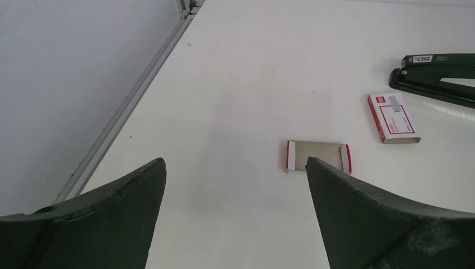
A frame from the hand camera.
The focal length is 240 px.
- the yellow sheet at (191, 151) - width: No yellow sheet in this image.
- the small pink-and-white box at (394, 118) grip opening: 4.0 centimetres.
